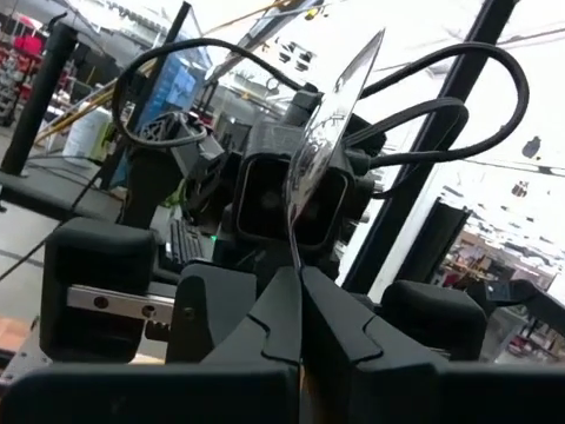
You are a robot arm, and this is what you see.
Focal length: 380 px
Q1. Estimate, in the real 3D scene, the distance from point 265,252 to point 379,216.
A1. 17.3 in.

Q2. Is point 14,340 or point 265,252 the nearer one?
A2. Point 265,252.

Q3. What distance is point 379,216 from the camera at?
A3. 23.2 in.

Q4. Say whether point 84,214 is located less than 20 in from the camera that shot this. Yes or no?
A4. No.

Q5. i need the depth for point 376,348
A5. 2.5 in.

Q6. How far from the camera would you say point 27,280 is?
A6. 88.0 in.

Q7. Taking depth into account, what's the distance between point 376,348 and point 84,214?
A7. 40.1 in.

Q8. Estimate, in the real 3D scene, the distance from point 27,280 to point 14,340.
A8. 78.9 in.

